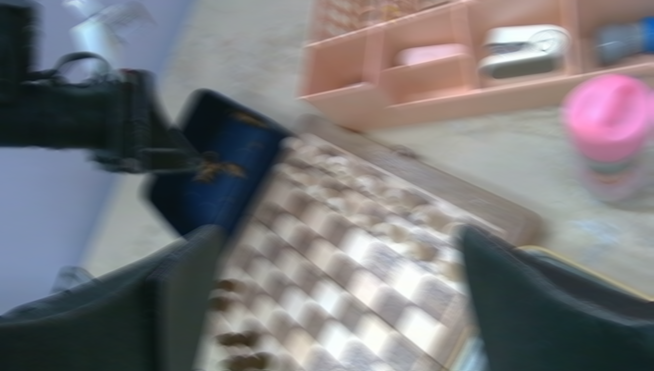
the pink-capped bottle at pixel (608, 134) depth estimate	8 inches
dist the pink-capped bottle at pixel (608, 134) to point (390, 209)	8 inches
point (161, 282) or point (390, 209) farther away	point (390, 209)
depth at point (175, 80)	30 inches
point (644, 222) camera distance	11 inches
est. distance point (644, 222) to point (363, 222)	9 inches
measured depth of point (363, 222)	15 inches
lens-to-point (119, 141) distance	15 inches
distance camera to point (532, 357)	3 inches
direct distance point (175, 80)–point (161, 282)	29 inches
